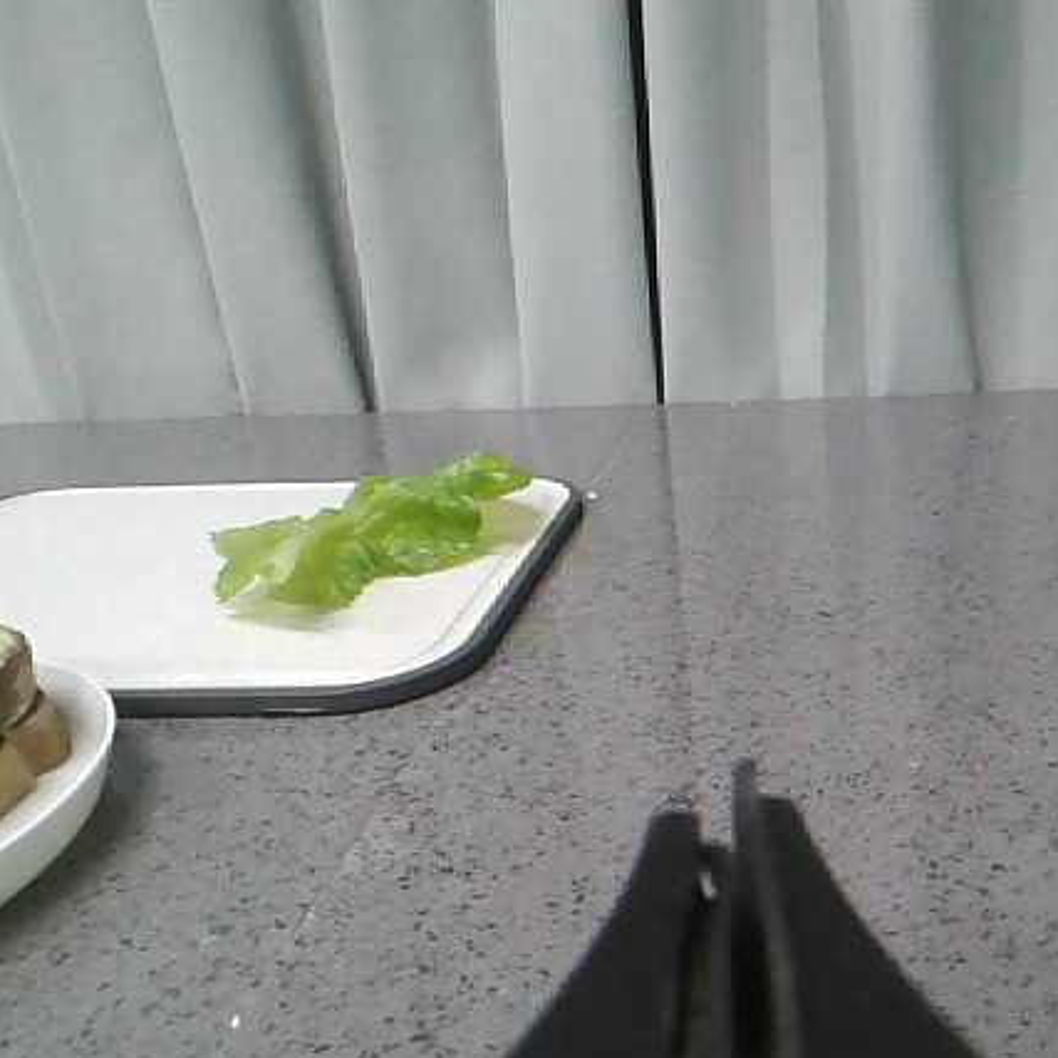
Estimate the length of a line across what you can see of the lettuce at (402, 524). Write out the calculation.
Real size ≈ 14.4 cm
Edge pixels: (215, 593), (532, 477)
Size in pixels = √((532 − 215)² + (593 − 477)²) = 338 px
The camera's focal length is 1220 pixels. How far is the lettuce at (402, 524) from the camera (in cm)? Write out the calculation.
Distance = focal length × real size / size in pixels = 1220 × 14.4 / 338 = 52.0 cm
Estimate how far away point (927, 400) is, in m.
0.76
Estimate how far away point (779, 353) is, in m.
0.77
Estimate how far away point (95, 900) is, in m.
0.30
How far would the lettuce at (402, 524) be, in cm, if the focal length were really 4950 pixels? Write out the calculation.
Distance = focal length × real size / size in pixels = 4950 × 14.4 / 338 = 210.9 cm
